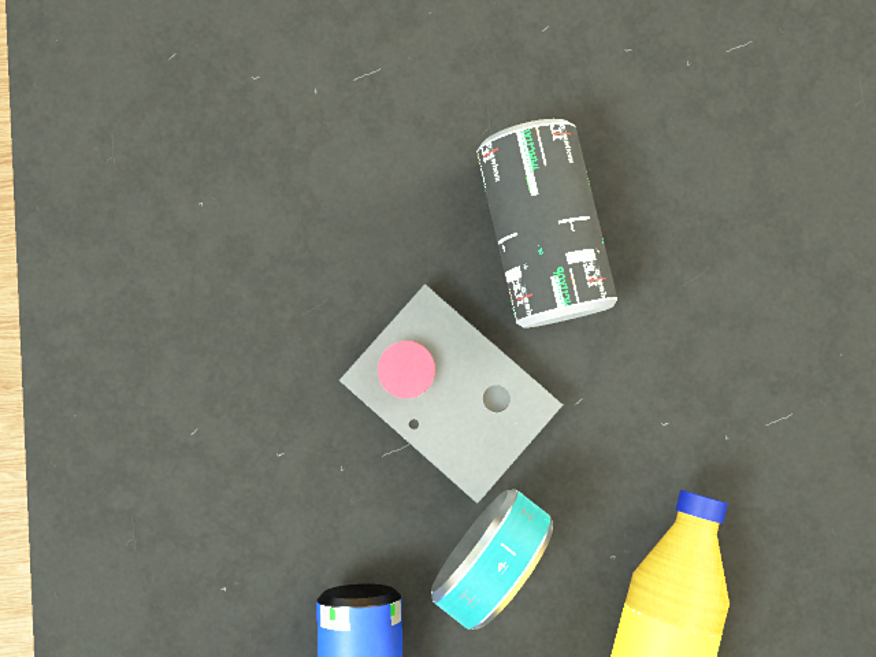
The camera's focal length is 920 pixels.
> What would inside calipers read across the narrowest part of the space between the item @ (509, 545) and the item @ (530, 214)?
4.0 inches
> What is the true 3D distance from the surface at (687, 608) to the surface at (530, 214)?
10.0 inches
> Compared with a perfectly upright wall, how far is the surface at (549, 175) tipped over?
84 degrees
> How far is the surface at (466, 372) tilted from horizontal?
0 degrees
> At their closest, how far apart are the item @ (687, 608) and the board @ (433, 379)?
3.6 inches
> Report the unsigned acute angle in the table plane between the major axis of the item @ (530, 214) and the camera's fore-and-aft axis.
18 degrees
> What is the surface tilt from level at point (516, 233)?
45 degrees
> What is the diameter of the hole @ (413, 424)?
0.3 inches
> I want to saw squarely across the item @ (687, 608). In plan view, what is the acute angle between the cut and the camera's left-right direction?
11 degrees
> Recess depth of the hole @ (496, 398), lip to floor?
0.3 inches
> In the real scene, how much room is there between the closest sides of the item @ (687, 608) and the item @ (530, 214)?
4.9 inches
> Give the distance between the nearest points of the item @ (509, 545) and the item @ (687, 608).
2.5 inches
